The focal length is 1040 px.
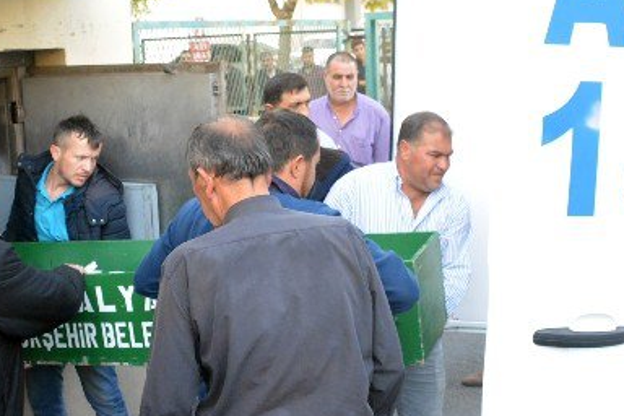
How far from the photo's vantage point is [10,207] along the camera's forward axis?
16.0 feet

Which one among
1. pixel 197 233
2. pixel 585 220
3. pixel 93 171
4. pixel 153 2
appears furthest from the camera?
pixel 153 2

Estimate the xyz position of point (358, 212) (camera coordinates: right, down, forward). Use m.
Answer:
(0.18, 0.02, 4.13)

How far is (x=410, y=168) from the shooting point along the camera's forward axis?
4.03 m

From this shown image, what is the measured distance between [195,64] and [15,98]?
90 centimetres

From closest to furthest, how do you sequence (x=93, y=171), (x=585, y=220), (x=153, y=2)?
(x=585, y=220) → (x=93, y=171) → (x=153, y=2)

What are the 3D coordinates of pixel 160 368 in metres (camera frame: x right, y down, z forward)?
(-0.36, 0.38, 2.46)

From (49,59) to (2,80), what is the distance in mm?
242

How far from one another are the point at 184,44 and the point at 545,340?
878 cm

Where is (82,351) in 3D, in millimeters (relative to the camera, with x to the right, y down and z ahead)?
(-827, 517, 3732)

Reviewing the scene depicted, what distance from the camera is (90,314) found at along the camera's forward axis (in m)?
3.67

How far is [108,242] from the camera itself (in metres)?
3.83

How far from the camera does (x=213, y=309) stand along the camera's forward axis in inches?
95.4

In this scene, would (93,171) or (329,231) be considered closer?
(329,231)

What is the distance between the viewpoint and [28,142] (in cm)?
492

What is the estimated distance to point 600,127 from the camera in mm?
2304

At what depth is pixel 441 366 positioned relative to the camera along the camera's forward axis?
4.05 meters

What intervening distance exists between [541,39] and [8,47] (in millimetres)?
3002

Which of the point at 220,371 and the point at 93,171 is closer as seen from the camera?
the point at 220,371

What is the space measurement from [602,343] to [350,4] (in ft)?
72.0

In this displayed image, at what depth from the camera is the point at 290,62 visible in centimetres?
1230

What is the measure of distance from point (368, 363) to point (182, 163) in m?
2.33

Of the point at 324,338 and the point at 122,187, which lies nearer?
the point at 324,338
